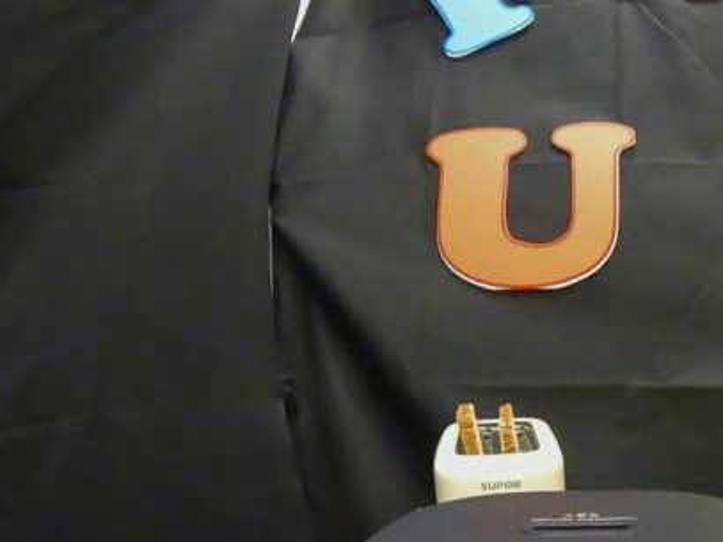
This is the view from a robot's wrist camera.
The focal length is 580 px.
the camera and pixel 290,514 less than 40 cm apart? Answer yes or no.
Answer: No
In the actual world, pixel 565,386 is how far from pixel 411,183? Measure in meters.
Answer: Roughly 0.482 m
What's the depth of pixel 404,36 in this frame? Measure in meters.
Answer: Roughly 1.099 m
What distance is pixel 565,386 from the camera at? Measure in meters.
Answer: Roughly 0.778 m
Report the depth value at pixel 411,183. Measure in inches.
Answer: Roughly 39.5 in
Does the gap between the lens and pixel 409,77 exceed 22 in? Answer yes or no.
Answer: Yes
